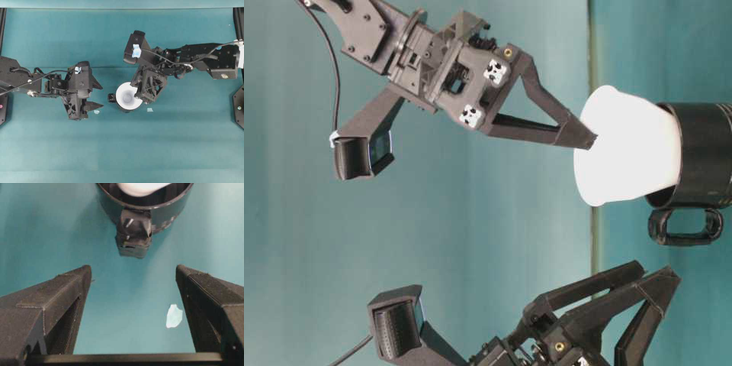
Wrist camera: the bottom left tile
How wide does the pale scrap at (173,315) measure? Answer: That'd be about 1.3 centimeters.
